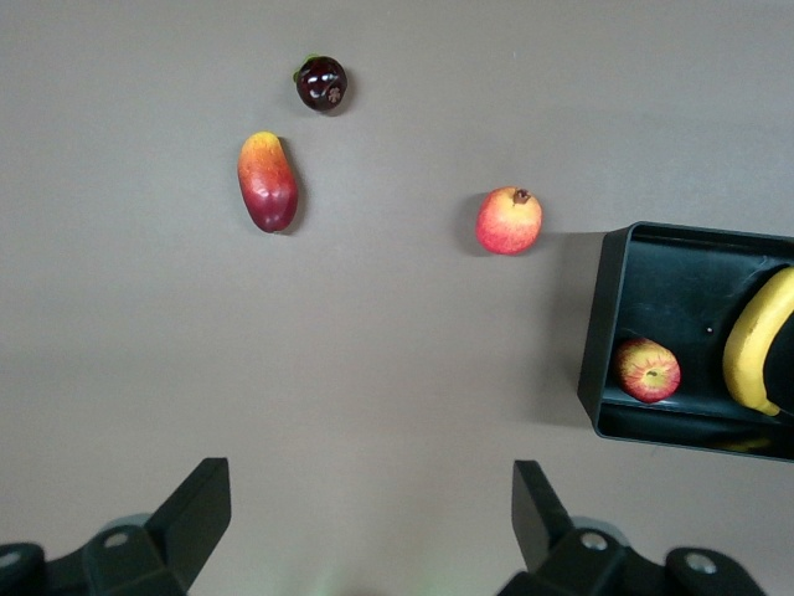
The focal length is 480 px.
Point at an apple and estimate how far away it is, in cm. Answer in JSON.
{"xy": [511, 214], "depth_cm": 53.5}
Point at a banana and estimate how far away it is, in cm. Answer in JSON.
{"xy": [753, 332], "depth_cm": 56.3}
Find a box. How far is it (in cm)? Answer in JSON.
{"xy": [674, 284], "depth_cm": 60.4}
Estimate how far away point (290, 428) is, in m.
0.674
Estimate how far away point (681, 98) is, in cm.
57.4
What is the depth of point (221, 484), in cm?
14.5
